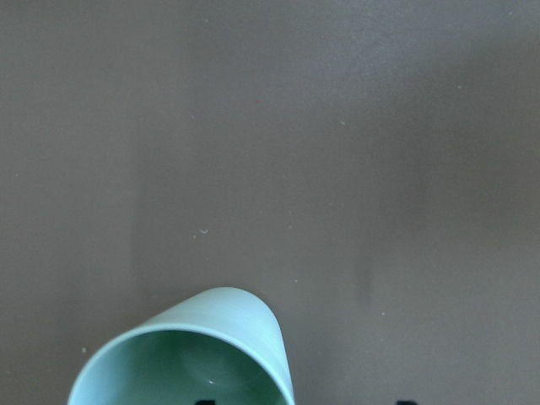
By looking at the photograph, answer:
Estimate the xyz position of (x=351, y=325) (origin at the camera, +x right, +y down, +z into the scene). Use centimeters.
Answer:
(4.2, 6.4, 20.2)

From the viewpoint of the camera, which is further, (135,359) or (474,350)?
(474,350)

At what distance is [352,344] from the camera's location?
0.203 metres

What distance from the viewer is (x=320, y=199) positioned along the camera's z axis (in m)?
0.201

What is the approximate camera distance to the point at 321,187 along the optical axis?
201 mm

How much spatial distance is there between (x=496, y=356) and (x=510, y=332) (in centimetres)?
1.4

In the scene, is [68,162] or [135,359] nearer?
[135,359]

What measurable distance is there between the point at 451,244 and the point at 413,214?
0.024 meters

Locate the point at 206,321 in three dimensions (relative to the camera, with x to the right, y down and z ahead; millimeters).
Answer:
(-24, 44, 142)

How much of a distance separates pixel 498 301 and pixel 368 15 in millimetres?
158

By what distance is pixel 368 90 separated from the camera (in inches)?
7.74

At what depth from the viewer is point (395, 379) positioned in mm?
201

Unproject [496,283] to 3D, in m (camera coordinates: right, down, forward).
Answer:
(0.113, 0.041, 0.195)

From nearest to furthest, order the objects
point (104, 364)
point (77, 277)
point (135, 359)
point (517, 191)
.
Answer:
point (104, 364)
point (135, 359)
point (517, 191)
point (77, 277)

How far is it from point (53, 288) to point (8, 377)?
5.9 cm

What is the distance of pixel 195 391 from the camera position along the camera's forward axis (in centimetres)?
20.2

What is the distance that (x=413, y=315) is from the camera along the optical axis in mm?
199

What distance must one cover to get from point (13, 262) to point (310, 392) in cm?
17.8

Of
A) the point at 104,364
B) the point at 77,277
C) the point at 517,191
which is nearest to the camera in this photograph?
the point at 104,364

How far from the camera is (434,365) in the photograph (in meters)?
0.199

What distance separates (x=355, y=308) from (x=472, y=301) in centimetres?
5.8

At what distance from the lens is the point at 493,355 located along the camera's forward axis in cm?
19.7
